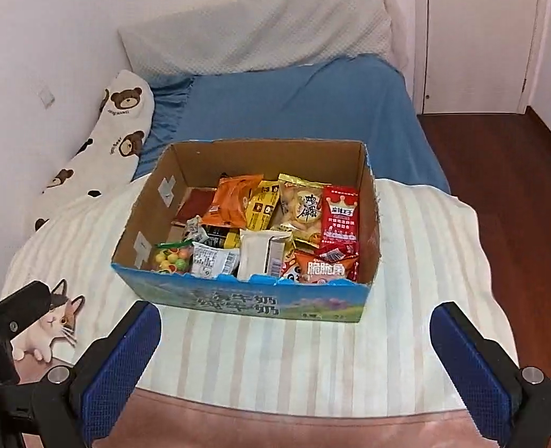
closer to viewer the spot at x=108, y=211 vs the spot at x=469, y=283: The spot at x=469, y=283.
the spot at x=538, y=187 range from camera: 4.6 feet.
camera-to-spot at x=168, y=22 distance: 5.0 feet.
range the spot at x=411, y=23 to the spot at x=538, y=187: 3.9 feet.
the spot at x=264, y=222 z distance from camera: 1.7 feet.
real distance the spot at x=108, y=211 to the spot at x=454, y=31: 6.4 feet.
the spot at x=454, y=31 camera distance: 4.8 feet.
